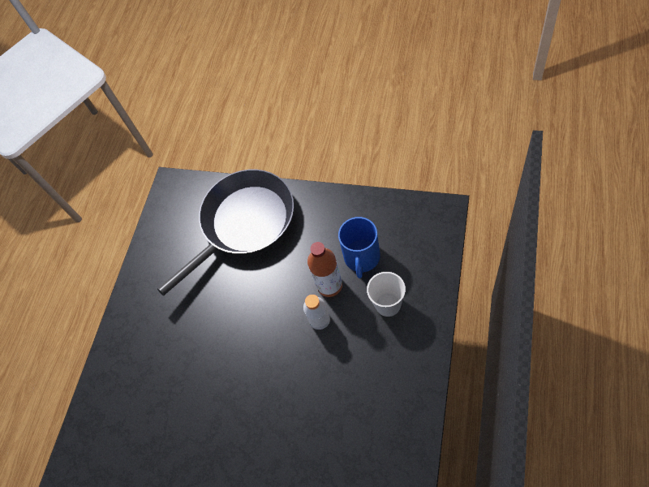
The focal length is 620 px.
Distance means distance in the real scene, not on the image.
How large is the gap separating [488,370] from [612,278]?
577 mm

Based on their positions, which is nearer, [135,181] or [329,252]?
[329,252]

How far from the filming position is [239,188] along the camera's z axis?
160.3cm

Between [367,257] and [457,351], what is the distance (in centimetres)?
72.9

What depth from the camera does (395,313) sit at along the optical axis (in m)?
1.386

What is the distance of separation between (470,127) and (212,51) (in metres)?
1.190

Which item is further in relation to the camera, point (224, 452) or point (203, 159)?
point (203, 159)

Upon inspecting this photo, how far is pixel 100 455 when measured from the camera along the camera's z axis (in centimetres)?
133.8

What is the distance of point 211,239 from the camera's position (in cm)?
151.3

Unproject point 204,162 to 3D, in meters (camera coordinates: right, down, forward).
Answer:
(-0.476, -0.321, 2.459)

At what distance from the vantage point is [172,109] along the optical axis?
8.575ft

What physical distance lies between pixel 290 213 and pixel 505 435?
70.2 centimetres

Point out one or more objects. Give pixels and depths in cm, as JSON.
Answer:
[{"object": "pan", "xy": [240, 217], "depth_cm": 156.6}, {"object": "cup", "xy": [386, 293], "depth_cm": 141.3}, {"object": "bottle", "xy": [324, 270], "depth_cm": 131.6}]

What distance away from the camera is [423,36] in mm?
2606

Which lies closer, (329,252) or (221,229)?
(329,252)

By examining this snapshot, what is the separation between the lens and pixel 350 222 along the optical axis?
140.5cm

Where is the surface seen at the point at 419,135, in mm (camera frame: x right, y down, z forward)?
(363, -412, 2372)

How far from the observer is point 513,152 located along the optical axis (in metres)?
2.277
